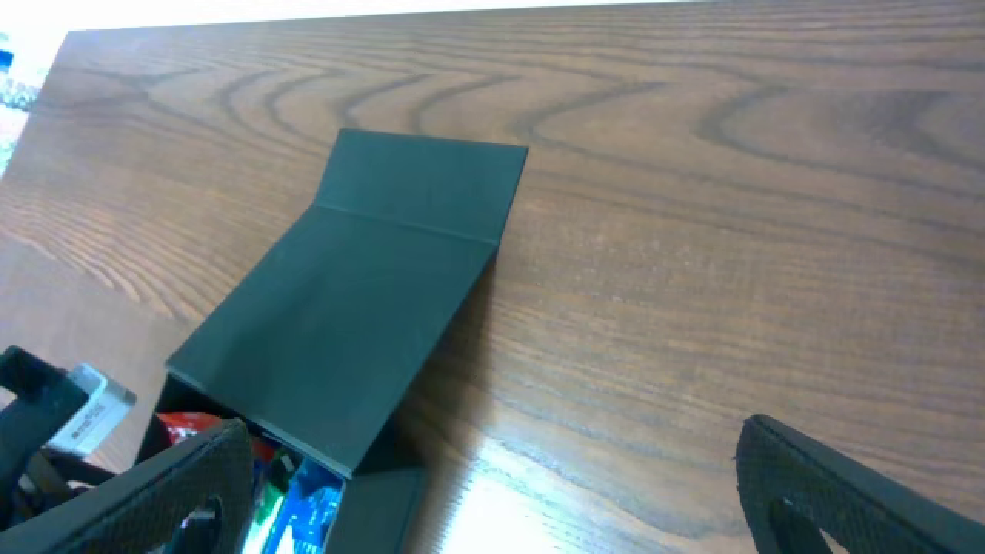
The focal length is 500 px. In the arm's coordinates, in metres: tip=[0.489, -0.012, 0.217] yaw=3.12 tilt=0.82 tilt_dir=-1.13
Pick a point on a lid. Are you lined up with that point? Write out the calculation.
Lid: pixel (305, 353)
Where the gripper would land if lowered straight down: (657, 435)
Offset right in the picture: about -0.224 m
Offset up in the picture: about 0.051 m
Picture right, in the arm's axes = (cos(yaw), sin(yaw)) = (cos(3.12), sin(3.12)) = (-1.000, 0.022)
Picture up, in the arm's axes = (-sin(yaw), cos(yaw)) = (-0.022, -1.000)
Move = offset right * picture right + offset up * picture up = -0.224 * (-1.000, 0.022) + 0.051 * (-0.022, -1.000) = (0.223, -0.056) m
Target = tip + move = (0.489, -0.012) + (0.223, -0.056) = (0.712, -0.068) m
Distance to move = sqrt(0.223^2 + (-0.056)^2) = 0.230 m
Lined up (within 0.02 m)? 0.230 >= 0.02, so no
